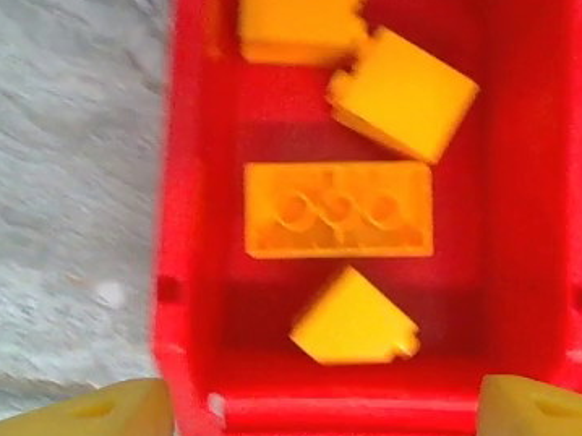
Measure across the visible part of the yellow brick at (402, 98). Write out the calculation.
Physical span ≈ 4.1 cm
Edge pixels: (354, 70), (456, 129)
Apparent span = sqrt((456 - 354)^2 + (129 - 70)^2) = 118 px
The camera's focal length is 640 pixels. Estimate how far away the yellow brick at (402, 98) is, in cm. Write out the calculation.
Depth = focal length * physical span / apparent span = 640 * 4.1 / 118 = 22.2 cm
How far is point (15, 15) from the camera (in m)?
0.250
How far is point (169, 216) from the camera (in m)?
0.169
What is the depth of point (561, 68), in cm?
18.3
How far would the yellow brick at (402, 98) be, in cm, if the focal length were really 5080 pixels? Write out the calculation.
Depth = focal length * physical span / apparent span = 5080 * 4.1 / 118 = 176.5 cm
